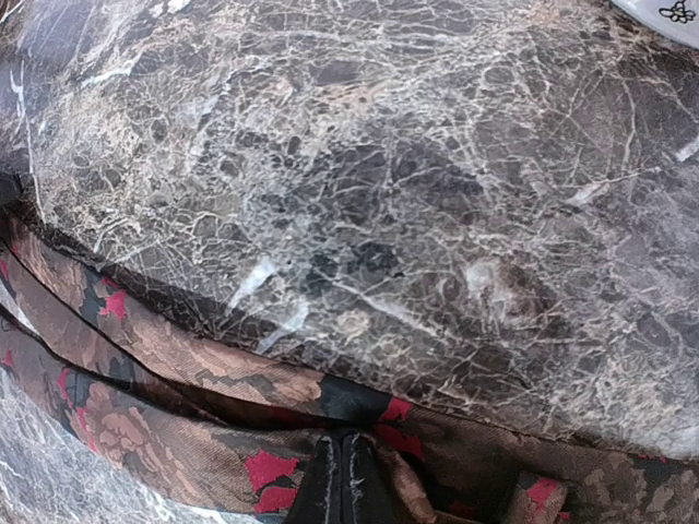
Estimate how far from the lens the spot at x=151, y=331 is. Answer in mm.
Answer:
114
Camera-to-spot at x=379, y=260 range (mm)?
Answer:
98
What's the z-distance of the spot at x=304, y=305 from the camera (mm)?
Answer:
105
